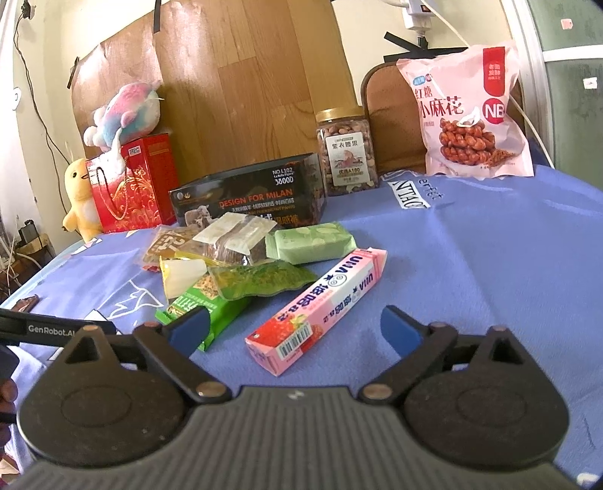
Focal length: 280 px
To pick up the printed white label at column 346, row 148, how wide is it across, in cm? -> about 6.4 cm
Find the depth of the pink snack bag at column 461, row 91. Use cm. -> about 35.1 cm
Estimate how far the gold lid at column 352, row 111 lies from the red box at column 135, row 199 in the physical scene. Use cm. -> about 47.1 cm
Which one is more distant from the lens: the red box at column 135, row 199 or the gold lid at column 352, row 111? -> the red box
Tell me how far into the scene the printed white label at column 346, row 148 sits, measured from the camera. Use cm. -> about 45.4 cm
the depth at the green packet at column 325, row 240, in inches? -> about 10.1 in
